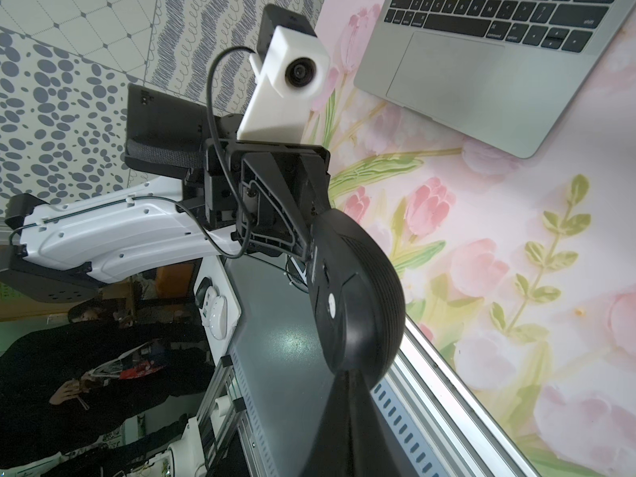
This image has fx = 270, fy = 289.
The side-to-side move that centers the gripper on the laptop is 15.6 centimeters right.
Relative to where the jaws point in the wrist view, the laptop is 11.0 centimeters up.
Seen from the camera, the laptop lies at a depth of 30.2 centimeters.
